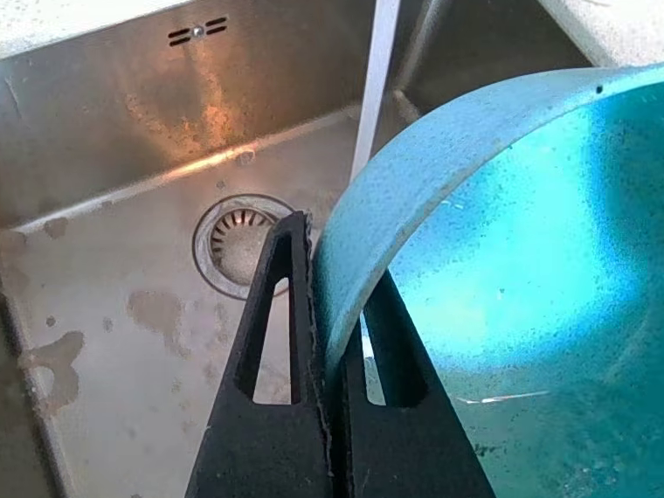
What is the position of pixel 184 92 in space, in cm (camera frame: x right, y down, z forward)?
(-12.7, -13.6, 48.0)

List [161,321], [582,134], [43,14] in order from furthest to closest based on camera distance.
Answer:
[161,321], [43,14], [582,134]

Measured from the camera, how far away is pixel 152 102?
470 mm

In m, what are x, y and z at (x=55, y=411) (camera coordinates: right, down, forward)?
(-0.238, 0.140, 0.460)

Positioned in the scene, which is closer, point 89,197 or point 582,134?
point 582,134

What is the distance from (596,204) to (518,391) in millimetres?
54

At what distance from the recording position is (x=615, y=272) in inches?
6.23

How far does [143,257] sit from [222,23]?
0.752 ft

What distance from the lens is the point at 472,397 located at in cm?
16.4

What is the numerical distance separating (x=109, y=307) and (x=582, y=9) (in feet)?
1.506

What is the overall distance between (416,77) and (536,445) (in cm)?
51.2

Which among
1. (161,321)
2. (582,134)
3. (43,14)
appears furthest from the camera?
(161,321)

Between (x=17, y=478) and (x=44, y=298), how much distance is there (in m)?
0.187

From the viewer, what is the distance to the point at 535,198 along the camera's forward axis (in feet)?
0.497

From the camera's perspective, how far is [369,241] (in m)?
0.097

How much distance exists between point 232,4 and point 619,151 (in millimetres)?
360

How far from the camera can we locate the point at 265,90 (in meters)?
0.531

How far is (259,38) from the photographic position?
47.1 cm

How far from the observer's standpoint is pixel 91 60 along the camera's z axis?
1.311 ft

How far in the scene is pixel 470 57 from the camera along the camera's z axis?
0.539m

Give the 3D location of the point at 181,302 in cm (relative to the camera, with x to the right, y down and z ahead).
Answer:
(-14.3, 5.0, 52.4)

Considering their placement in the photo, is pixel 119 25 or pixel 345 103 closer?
pixel 119 25

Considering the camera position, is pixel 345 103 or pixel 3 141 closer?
pixel 3 141
